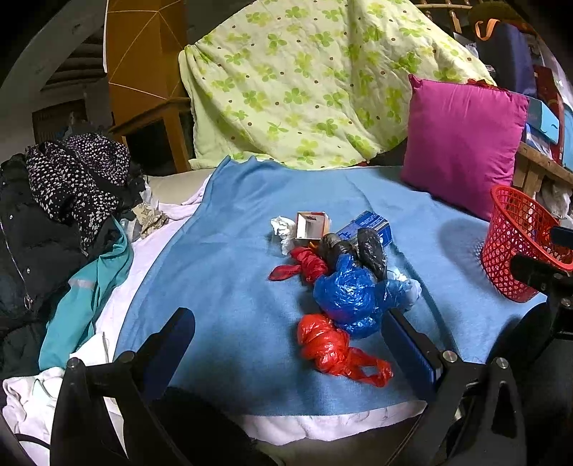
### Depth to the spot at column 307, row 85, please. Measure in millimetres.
873

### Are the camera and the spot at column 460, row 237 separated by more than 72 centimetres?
no

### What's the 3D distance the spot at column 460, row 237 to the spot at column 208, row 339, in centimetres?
53.3

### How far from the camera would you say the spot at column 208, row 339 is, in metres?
0.287

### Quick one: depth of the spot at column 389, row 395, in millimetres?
200

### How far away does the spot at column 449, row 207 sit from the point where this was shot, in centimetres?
47.8

